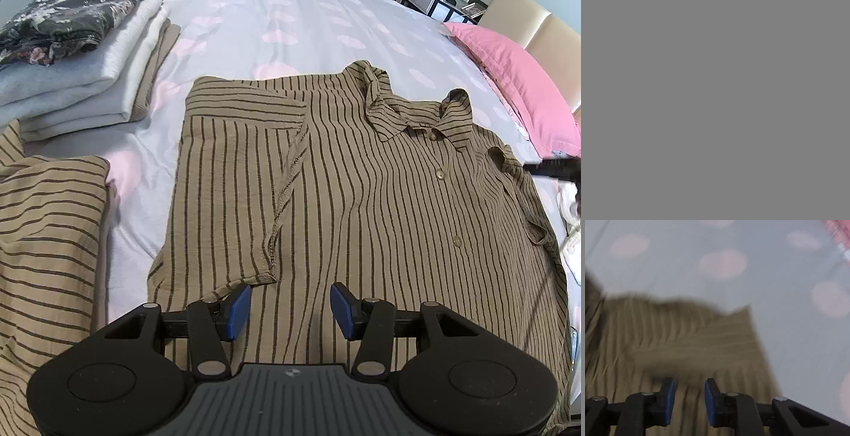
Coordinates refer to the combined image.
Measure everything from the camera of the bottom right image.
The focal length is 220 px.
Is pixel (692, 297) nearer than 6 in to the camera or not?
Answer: nope
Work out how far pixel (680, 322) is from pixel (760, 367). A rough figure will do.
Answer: 3 in
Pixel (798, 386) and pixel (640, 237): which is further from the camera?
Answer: pixel (640, 237)
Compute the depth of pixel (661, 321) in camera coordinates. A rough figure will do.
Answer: 8 in
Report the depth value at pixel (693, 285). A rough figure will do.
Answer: 10 in
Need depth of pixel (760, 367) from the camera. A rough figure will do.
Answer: 7 in
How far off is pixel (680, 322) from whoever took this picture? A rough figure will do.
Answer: 8 in
